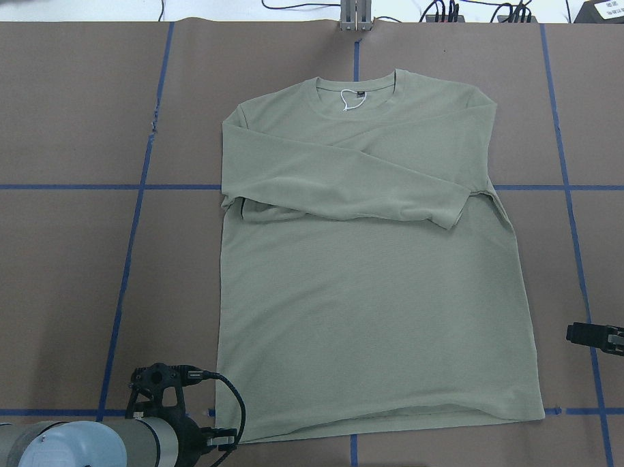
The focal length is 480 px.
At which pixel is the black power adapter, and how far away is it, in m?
(591, 11), 1.114 m
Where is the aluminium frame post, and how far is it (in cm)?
(355, 14), 99.0 cm
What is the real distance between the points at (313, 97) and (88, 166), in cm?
45.0
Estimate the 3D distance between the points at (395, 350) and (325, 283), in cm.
16.5
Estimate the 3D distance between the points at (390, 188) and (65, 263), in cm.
59.2
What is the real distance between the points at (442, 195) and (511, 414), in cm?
39.3
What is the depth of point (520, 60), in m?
1.015
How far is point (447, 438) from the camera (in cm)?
74.4
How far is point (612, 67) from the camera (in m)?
1.001
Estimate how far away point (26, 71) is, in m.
0.983
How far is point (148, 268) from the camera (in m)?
0.833
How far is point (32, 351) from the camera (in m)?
0.786
